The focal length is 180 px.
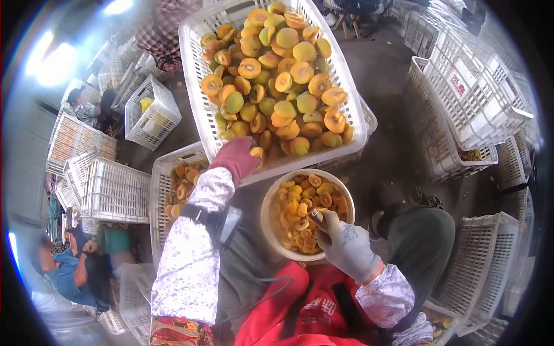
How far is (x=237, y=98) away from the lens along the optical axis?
0.40m

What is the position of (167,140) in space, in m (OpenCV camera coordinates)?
(-0.765, -0.296, 1.058)

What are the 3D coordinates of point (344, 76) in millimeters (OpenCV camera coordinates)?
(148, -228, 311)

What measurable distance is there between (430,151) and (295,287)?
27.18 inches

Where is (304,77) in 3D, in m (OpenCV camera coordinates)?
(0.064, -0.233, 0.342)

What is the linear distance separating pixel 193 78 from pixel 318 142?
13.82 inches

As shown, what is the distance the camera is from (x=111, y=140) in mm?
1157

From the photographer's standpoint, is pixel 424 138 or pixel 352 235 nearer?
pixel 352 235

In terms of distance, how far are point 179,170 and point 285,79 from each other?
22.34 inches

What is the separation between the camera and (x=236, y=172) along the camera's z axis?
1.068 feet

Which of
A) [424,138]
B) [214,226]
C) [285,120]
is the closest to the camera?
[214,226]

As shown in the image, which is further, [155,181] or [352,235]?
[155,181]

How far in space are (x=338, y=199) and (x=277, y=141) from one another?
24.1 cm

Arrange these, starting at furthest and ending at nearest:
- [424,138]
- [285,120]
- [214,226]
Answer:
[424,138]
[285,120]
[214,226]

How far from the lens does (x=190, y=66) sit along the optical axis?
34.0 centimetres

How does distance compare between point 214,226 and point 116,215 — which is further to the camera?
point 116,215

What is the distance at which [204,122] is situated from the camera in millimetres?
385

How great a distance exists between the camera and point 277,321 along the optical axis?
0.29 m

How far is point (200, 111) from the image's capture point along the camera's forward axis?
37.5 centimetres

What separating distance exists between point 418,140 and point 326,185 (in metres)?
0.52

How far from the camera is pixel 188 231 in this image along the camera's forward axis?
235 mm

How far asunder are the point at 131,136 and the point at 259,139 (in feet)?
3.08

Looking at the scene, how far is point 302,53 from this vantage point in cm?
31.8
